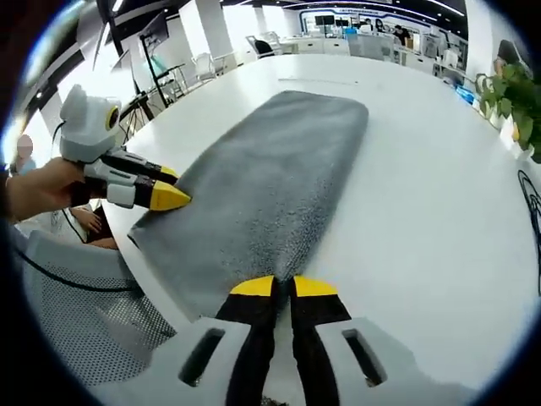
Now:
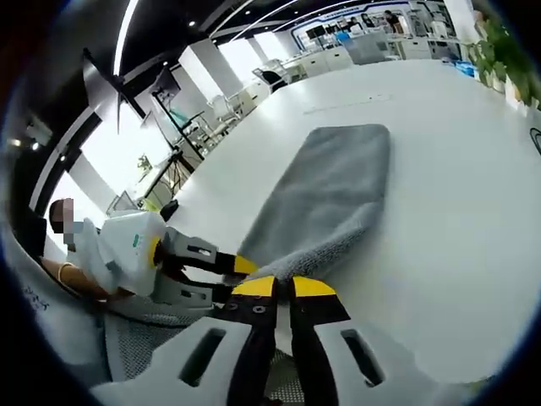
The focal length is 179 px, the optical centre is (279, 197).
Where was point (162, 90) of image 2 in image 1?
[151, 34]
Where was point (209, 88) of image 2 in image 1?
[198, 44]
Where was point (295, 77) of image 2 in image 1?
[286, 53]
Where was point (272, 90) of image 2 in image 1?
[258, 58]
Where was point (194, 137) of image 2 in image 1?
[168, 90]
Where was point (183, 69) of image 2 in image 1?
[179, 20]
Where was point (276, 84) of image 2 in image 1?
[265, 54]
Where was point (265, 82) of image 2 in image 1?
[255, 51]
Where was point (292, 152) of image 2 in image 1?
[253, 109]
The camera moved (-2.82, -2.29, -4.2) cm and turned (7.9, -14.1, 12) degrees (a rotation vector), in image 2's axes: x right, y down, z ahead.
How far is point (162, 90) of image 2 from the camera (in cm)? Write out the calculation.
In image 1: (151, 34)
Lens distortion: too large to triangulate
Depth ≈ 142.3 cm
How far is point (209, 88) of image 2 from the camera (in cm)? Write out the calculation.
In image 1: (198, 44)
Lens distortion: too large to triangulate
Depth ≈ 384.8 cm
